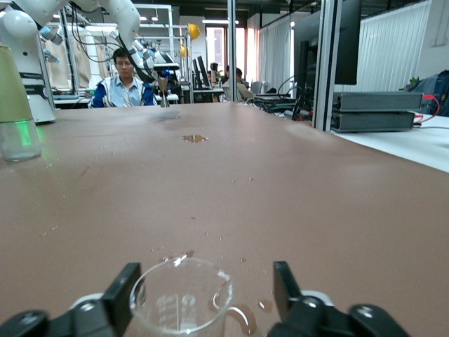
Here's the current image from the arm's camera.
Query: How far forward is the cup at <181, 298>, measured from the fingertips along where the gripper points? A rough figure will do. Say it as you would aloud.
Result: four centimetres
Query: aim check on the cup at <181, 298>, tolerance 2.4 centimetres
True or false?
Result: false
